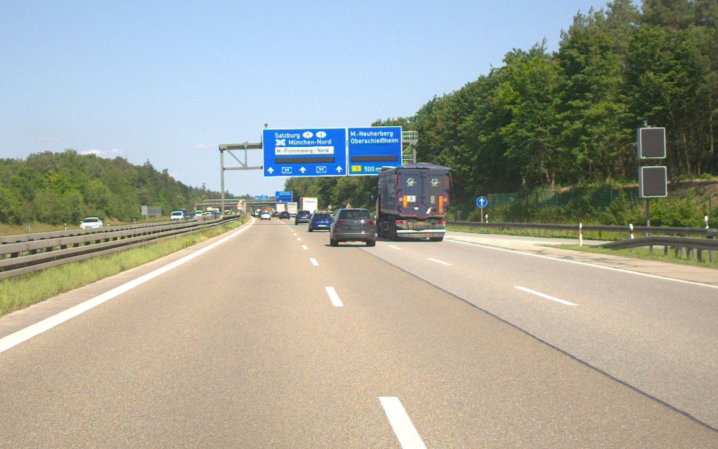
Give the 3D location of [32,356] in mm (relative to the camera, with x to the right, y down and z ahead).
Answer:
(-3310, 1323, 15116)

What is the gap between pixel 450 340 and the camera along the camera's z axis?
56.6ft

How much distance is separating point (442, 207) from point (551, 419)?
61207 mm

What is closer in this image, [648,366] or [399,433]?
[399,433]

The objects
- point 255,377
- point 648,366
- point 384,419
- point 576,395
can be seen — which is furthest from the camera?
point 648,366

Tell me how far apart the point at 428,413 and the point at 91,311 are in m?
11.2

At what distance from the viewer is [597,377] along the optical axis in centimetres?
1358

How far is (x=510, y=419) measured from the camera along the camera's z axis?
10.8 meters

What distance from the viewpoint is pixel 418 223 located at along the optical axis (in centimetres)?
7287

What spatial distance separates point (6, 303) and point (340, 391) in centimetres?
945

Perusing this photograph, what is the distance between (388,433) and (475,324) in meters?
9.47

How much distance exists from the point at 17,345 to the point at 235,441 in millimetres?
7079

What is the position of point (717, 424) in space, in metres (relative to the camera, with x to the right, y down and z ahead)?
(2.53, 1.40, 10.61)

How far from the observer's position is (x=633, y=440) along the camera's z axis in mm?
9938

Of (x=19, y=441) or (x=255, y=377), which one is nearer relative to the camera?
(x=19, y=441)

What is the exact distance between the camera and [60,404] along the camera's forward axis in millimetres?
11521

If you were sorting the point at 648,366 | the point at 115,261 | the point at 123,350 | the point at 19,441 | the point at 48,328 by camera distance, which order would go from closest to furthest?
the point at 19,441, the point at 648,366, the point at 123,350, the point at 48,328, the point at 115,261

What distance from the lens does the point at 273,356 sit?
15344 mm

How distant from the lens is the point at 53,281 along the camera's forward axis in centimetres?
2524

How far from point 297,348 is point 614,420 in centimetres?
595

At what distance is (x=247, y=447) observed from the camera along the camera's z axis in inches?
373

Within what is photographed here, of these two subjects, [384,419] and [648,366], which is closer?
[384,419]

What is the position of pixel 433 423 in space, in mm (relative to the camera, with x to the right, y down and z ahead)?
(529, 1408, 10682)
